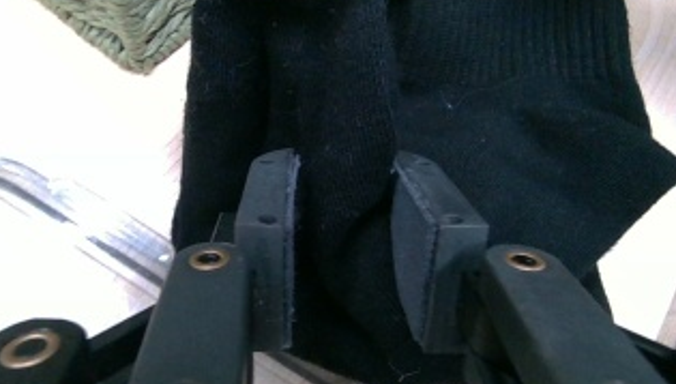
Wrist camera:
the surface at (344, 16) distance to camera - 91 mm.
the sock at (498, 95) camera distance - 147 mm.
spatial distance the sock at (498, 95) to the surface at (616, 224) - 52 mm.
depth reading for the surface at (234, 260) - 71 mm.
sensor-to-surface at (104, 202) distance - 133 mm.
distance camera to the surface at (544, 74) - 150 mm.
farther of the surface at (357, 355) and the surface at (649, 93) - The surface at (649, 93).
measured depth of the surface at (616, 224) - 116 mm.
